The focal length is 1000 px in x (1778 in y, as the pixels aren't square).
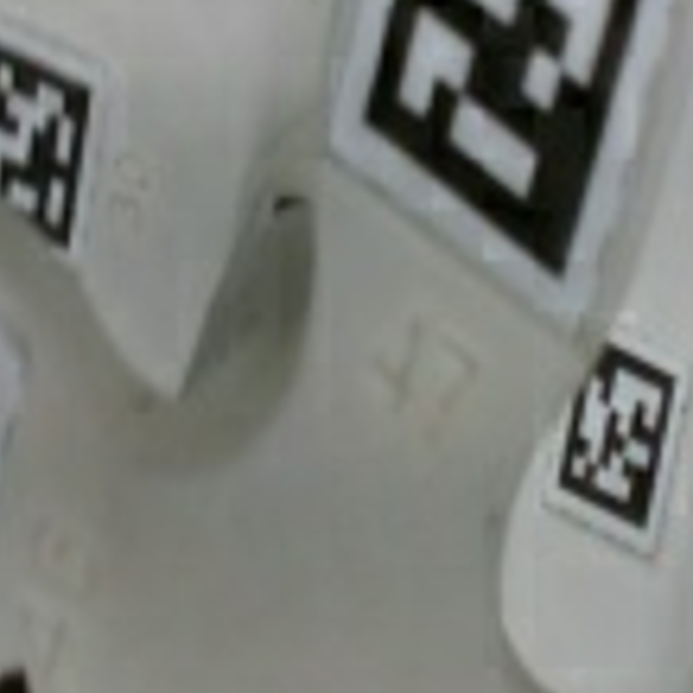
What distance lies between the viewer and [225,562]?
90 millimetres

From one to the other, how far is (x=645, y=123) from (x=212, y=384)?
4.7 centimetres

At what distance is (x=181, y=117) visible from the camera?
203mm

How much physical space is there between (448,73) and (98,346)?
3.5 centimetres

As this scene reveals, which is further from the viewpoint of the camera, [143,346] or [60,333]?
[143,346]

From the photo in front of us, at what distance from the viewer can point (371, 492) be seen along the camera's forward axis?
89 millimetres

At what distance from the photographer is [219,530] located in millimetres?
90

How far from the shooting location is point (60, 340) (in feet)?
0.293

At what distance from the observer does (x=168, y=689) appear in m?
0.092

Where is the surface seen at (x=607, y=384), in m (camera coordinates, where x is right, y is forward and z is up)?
(0.055, 0.209, -0.005)

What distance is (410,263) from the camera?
0.280 ft

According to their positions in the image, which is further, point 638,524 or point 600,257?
point 638,524

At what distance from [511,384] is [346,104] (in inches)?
0.78

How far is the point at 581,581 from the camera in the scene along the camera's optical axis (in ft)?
0.708

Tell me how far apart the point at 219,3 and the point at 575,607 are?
10.4 cm

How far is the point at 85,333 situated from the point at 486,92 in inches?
1.50

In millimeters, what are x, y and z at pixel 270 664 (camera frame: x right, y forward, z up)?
(-7, 91, -16)

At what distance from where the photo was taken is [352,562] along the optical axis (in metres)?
0.090

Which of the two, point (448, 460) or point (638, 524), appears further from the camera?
point (638, 524)

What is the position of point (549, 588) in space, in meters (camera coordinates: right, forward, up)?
(0.044, 0.217, -0.029)

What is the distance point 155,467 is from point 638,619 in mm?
151
